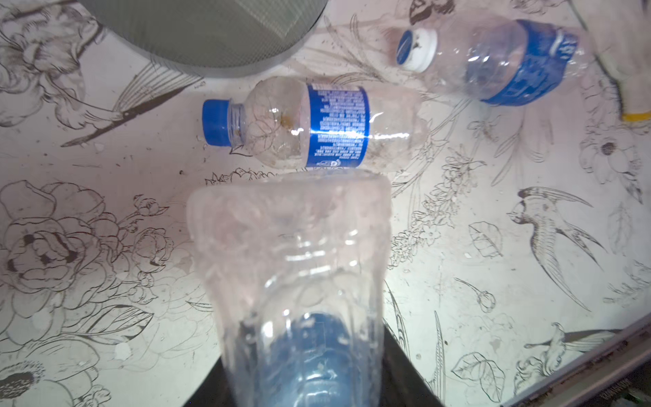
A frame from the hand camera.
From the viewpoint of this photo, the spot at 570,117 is 29.0 centimetres away.
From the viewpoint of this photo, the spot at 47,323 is 15.7 centimetres away.
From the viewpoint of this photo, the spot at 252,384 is 6.3 centimetres away.
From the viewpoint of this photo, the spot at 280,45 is 17.4 centimetres away.
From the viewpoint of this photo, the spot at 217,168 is 18.9 centimetres away.
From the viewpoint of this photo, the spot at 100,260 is 16.6 centimetres away.
